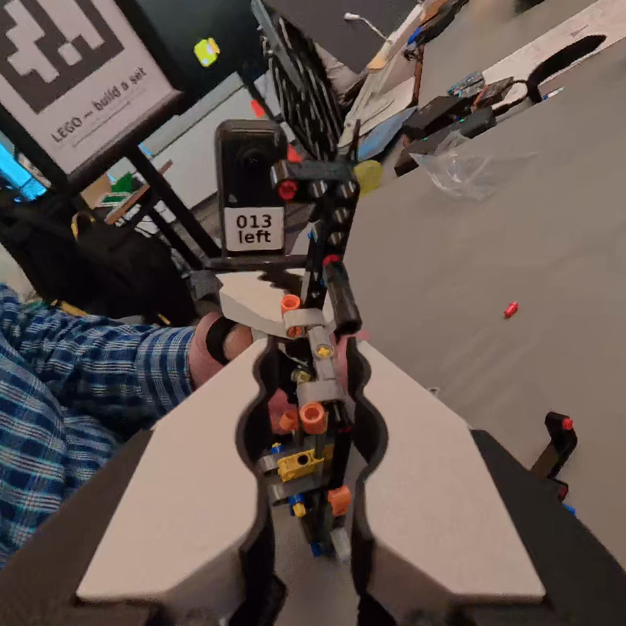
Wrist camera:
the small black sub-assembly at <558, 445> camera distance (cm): 19.9
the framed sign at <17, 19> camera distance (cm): 59.4
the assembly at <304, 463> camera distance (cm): 16.3
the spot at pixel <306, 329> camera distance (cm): 16.6
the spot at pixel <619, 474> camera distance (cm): 18.3
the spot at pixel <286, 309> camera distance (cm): 16.9
